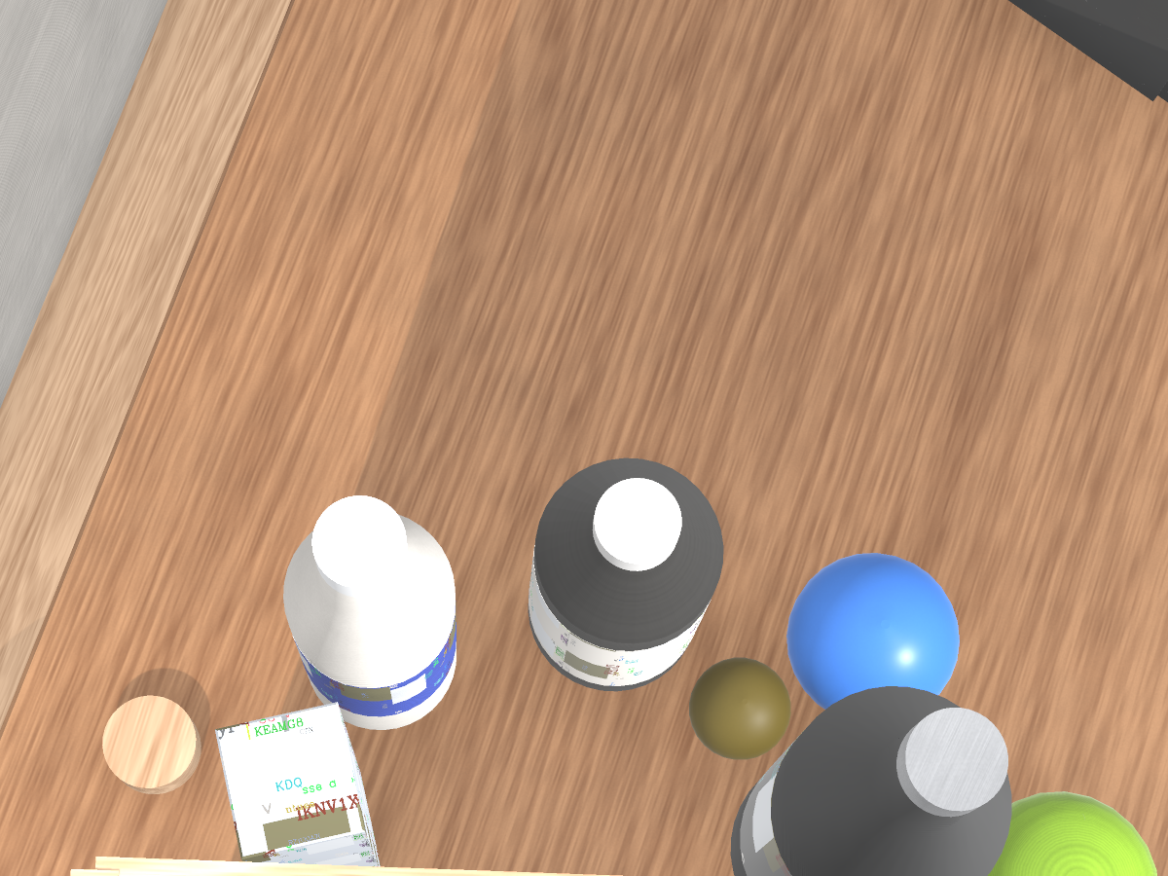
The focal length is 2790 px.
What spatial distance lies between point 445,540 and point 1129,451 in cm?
28.2

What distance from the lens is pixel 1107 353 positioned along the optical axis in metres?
1.151

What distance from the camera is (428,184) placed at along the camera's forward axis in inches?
45.52

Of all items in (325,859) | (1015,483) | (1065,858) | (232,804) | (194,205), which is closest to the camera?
(232,804)

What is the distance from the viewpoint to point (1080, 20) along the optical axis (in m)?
1.159

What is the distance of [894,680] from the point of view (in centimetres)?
105.6

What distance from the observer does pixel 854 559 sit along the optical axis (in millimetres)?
1078

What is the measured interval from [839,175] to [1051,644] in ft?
0.700

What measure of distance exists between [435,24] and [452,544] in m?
0.222

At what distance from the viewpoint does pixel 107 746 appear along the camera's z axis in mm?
1075

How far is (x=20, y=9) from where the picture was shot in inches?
65.95

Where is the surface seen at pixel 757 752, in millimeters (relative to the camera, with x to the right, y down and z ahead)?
(67, 122, 1081)

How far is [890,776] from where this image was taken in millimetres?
837

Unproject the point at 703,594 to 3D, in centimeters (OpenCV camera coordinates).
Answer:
(4.2, 5.6, 99.5)

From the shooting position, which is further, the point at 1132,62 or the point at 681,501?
the point at 1132,62

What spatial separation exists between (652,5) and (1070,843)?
0.392m

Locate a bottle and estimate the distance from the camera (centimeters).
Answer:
[622, 572], 96.9 centimeters

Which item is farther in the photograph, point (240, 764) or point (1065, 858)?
point (1065, 858)
